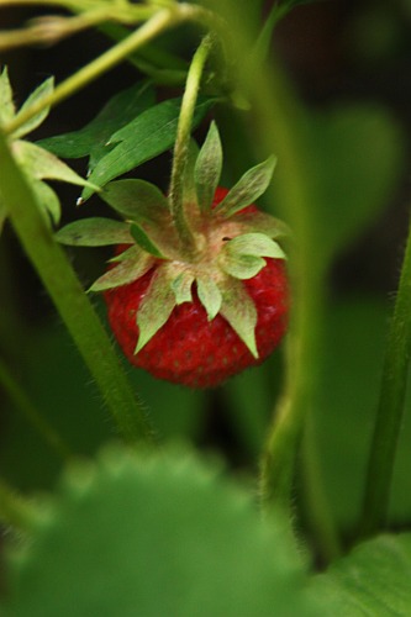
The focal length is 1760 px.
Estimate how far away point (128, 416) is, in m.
0.237
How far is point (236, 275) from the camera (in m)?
0.238
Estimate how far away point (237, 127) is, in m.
0.275
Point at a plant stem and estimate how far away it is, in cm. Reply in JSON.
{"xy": [184, 143], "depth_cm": 22.6}
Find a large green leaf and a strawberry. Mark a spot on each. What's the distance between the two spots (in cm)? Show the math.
Large green leaf: at (143, 140), depth ~ 24.7 cm
Strawberry: at (195, 277), depth ~ 23.9 cm
Gap across the image ~ 2.1 cm
Depth gap = 24.7 - 23.9 = 0.8 cm
Straight-line distance = sqrt(gap across the image**2 + depth gap**2) = sqrt(2.1**2 + 0.8**2) = 2.2 cm
